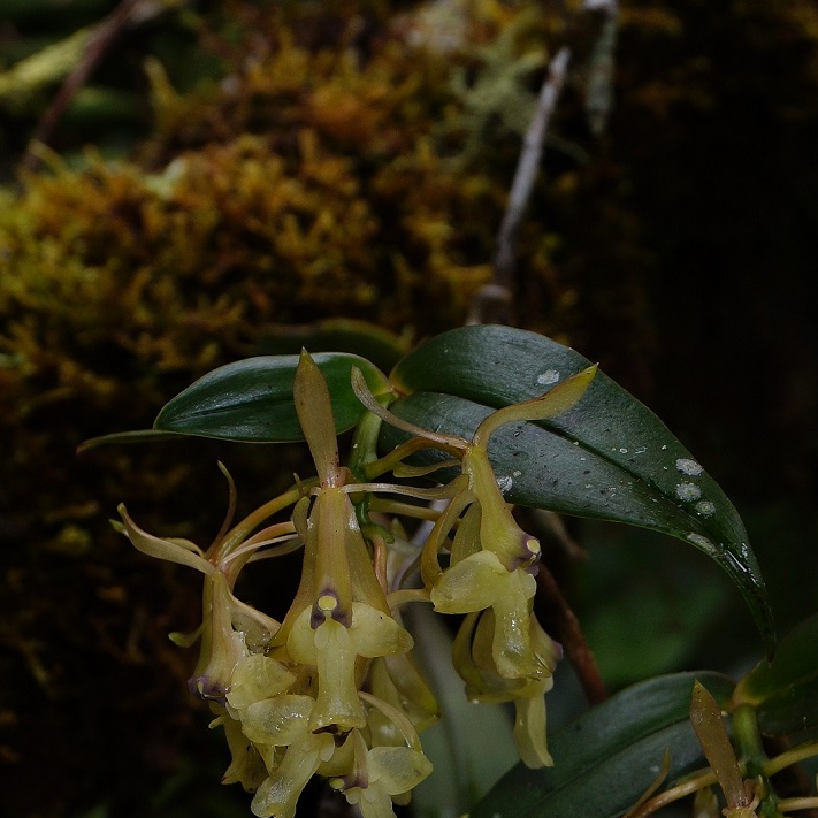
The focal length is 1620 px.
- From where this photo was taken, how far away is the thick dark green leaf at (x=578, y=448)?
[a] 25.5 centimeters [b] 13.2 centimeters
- a
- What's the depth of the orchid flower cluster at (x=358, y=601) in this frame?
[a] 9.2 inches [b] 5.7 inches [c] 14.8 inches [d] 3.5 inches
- a
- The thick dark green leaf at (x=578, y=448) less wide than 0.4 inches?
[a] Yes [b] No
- b
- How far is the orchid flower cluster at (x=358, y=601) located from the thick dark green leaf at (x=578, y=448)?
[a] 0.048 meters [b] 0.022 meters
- a
